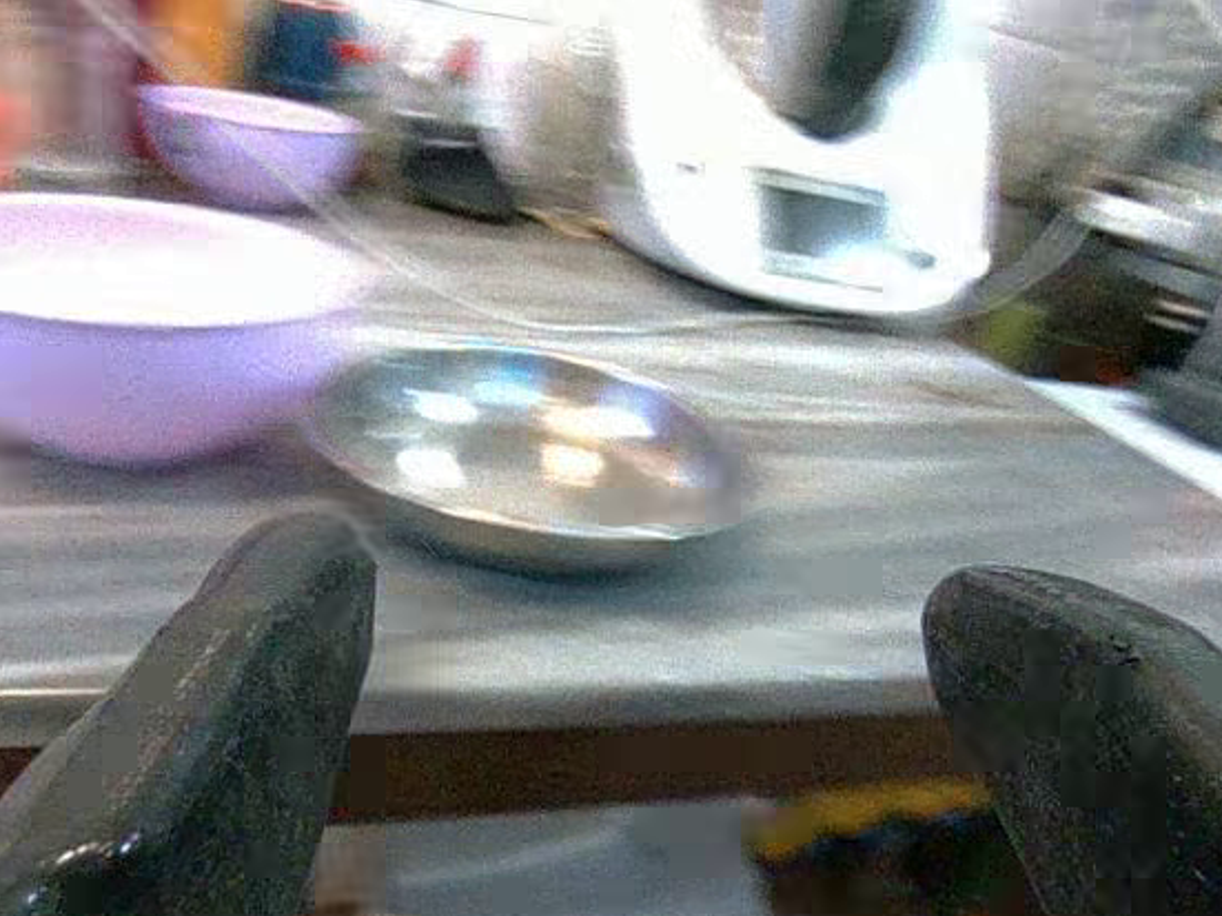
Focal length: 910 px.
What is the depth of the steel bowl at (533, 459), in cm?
33.9
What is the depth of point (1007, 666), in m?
0.09
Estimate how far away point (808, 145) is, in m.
0.68
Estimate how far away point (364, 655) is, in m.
0.10
